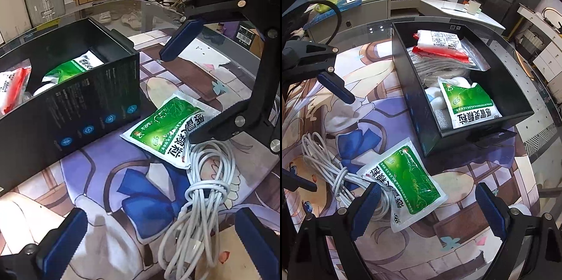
1. The green sachet at (167,134) closer than the black box at (47,124)? Reply YES or NO.
NO
2. Of the surface at (186,66) and the surface at (182,20), which lies nearer to the camera?
The surface at (182,20), by the look of it.
3. Has the surface at (215,206) got more than 60 millimeters of space between it and the camera? Reply YES or NO.
YES
4. What's the distance from my viewpoint to the surface at (109,223)?
Around 132 millimeters.
5. Can you tell me which is farther away, the surface at (224,173) or the surface at (12,112)?
The surface at (224,173) lies farther out.
